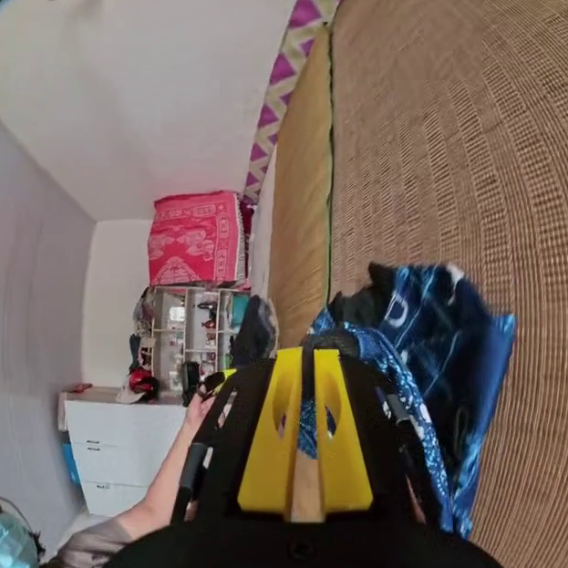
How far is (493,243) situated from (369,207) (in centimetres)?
26.6

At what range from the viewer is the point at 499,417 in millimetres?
153

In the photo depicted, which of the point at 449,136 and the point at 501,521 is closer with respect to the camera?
the point at 501,521

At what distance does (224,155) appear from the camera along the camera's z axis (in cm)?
193.5

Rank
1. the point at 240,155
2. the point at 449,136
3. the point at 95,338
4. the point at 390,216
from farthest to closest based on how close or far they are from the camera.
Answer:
the point at 95,338 → the point at 240,155 → the point at 390,216 → the point at 449,136

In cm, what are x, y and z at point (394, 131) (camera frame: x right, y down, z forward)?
(17.3, -26.7, 38.2)

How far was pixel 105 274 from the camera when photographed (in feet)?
9.279

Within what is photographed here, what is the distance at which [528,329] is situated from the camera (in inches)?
5.85

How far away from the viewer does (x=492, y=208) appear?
201mm

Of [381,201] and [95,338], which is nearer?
[381,201]

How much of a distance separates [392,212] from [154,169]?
231.7cm

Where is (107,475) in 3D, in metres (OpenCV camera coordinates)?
(-1.833, 1.701, 1.714)

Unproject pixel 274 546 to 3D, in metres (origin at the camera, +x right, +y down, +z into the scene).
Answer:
(-0.003, 0.051, 0.033)

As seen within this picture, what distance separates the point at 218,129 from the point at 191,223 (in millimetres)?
1055

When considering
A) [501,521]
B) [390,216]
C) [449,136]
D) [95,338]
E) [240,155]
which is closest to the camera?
[501,521]

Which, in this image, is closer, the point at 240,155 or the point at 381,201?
the point at 381,201

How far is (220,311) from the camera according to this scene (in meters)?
2.663

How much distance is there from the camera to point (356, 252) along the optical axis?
478 millimetres

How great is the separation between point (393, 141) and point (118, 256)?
10.919 ft

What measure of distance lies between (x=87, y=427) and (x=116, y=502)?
850 mm

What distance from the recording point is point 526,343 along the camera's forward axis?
14.8 centimetres

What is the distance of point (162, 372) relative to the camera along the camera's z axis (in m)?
2.530

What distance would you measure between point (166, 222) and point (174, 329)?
111.0 centimetres
